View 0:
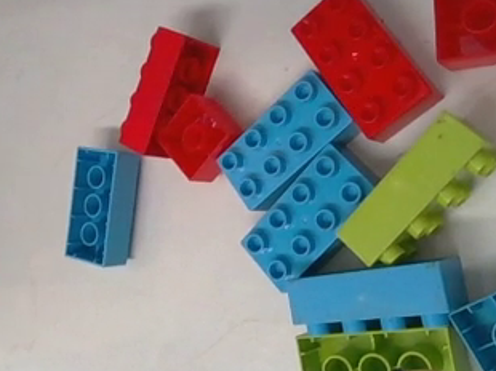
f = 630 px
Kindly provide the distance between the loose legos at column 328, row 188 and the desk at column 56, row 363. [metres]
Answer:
That's roughly 0.217 metres.
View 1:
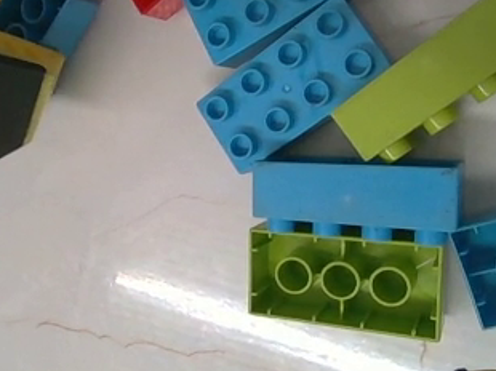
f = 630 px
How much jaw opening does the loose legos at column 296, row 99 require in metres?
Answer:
I'd estimate 0.032 metres.
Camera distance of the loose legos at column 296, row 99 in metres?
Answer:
Depth: 0.214 metres.
